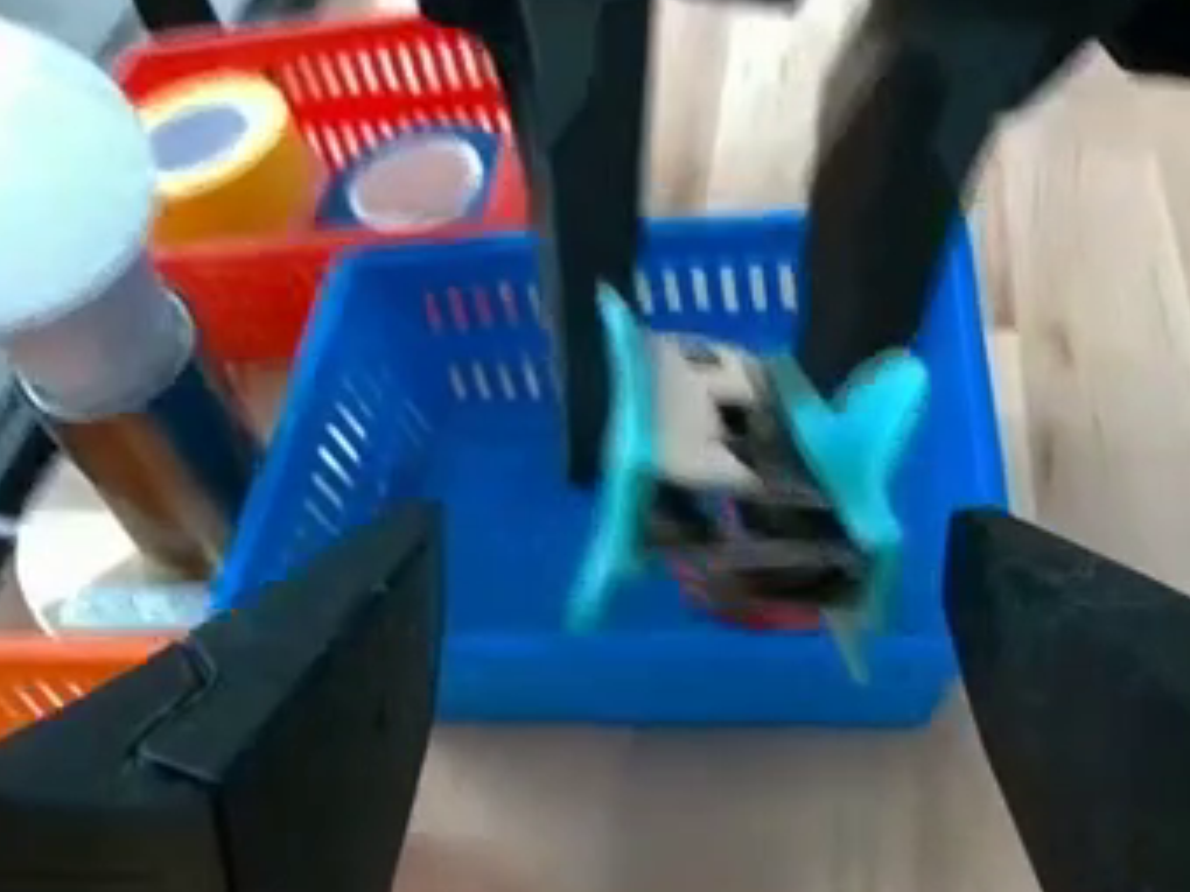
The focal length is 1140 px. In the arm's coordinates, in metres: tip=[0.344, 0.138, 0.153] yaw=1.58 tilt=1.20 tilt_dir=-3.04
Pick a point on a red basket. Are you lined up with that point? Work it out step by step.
Red basket: pixel (390, 75)
Where the gripper would land if lowered vertically: (707, 579)
Gap right in the picture ≈ -0.101 m
Gap up in the picture ≈ 0.285 m
Picture right, in the arm's axes = (cos(yaw), sin(yaw)) = (cos(1.58), sin(1.58)) = (-0.009, 1.000)
Picture up, in the arm's axes = (-sin(yaw), cos(yaw)) = (-1.000, -0.009)
Move = gap right × picture right + gap up × picture up = -0.101 × (-0.009, 1.000) + 0.285 × (-1.000, -0.009) = (-0.284, -0.104) m
Target = tip + move = (0.344, 0.138) + (-0.284, -0.104) = (0.060, 0.034) m
Distance to move = √((-0.284)² + (-0.104)²) = 0.302 m
Lined up (within 0.02 m)? 0.302 ≥ 0.02, so no
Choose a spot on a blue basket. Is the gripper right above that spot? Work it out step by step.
Blue basket: pixel (421, 418)
Where the gripper would land if lowered vertically: (707, 579)
Gap right in the picture ≈ -0.089 m
Gap up in the picture ≈ 0.158 m
Picture right, in the arm's axes = (cos(yaw), sin(yaw)) = (cos(1.58), sin(1.58)) = (-0.009, 1.000)
Picture up, in the arm's axes = (-sin(yaw), cos(yaw)) = (-1.000, -0.009)
Move = gap right × picture right + gap up × picture up = -0.089 × (-0.009, 1.000) + 0.158 × (-1.000, -0.009) = (-0.157, -0.090) m
Target = tip + move = (0.344, 0.138) + (-0.157, -0.090) = (0.187, 0.048) m
Distance to move = √((-0.157)² + (-0.090)²) = 0.181 m
Lined up (within 0.02 m)? 0.181 ≥ 0.02, so no
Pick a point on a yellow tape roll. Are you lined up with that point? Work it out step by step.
Yellow tape roll: pixel (232, 159)
Where the gripper would land if lowered vertically: (707, 579)
Gap right in the picture ≈ -0.139 m
Gap up in the picture ≈ 0.228 m
Picture right, in the arm's axes = (cos(yaw), sin(yaw)) = (cos(1.58), sin(1.58)) = (-0.009, 1.000)
Picture up, in the arm's axes = (-sin(yaw), cos(yaw)) = (-1.000, -0.009)
Move = gap right × picture right + gap up × picture up = -0.139 × (-0.009, 1.000) + 0.228 × (-1.000, -0.009) = (-0.227, -0.141) m
Target = tip + move = (0.344, 0.138) + (-0.227, -0.141) = (0.117, -0.003) m
Distance to move = √((-0.227)² + (-0.141)²) = 0.267 m
Lined up (within 0.02 m)? 0.267 ≥ 0.02, so no
